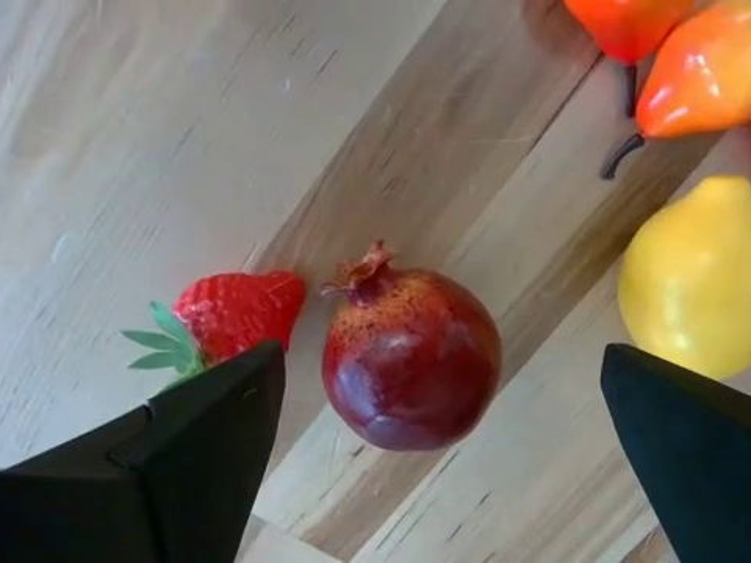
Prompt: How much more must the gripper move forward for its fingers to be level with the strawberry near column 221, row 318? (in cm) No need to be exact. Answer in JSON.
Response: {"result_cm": 2}

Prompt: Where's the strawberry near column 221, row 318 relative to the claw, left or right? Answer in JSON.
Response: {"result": "left"}

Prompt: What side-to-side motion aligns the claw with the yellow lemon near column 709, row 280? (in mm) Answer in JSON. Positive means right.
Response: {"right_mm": 67}

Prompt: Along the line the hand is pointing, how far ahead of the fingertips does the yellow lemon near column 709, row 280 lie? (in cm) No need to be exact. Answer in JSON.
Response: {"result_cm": 2}

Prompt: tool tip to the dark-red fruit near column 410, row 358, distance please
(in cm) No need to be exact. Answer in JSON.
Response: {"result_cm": 1}

